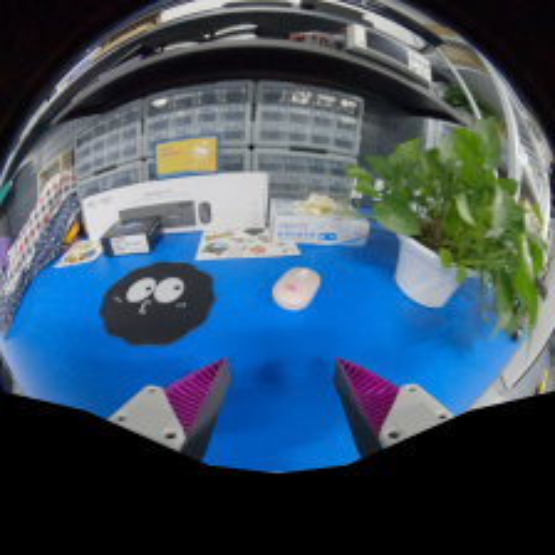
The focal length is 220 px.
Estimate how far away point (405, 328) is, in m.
0.286
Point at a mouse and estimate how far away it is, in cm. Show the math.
Location: (296, 291)
Opposite edges: (284, 275), (310, 301)
Size in pixels = √((310 - 284)² + (301 - 275)²) = 37 px
Real size ≈ 5.5 cm
Distance from the camera = focal length × real size / size in pixels = 220 × 5.5 / 37 = 32.7 cm
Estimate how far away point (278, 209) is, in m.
0.462
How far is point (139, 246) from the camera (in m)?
0.406
